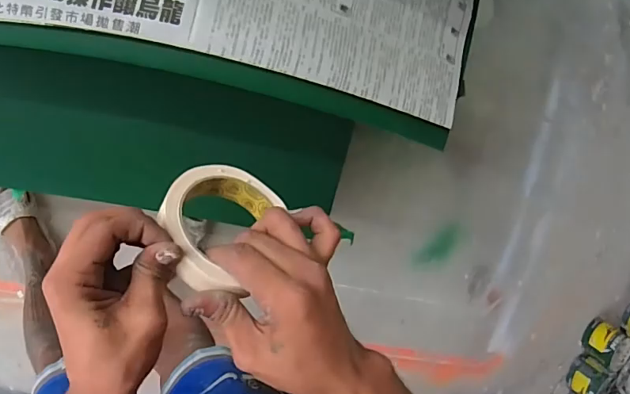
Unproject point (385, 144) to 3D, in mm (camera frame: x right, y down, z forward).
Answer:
(186, -140, 1265)

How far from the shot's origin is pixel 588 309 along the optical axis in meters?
1.76

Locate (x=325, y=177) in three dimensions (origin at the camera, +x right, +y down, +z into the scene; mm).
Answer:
(18, -31, 787)

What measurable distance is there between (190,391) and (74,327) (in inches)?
15.56

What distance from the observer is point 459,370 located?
1.61 meters

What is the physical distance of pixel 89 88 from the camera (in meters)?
0.62

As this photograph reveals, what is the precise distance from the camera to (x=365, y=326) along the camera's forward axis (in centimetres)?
143.2

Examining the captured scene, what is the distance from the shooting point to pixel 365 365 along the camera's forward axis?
339mm

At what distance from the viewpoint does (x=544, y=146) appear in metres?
1.47

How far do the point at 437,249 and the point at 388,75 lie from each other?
97.0 centimetres

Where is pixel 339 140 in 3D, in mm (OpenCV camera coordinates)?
(40, -89, 766)

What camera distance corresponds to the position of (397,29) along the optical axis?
0.53 metres

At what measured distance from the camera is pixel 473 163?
1384 mm

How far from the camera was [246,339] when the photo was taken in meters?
0.31
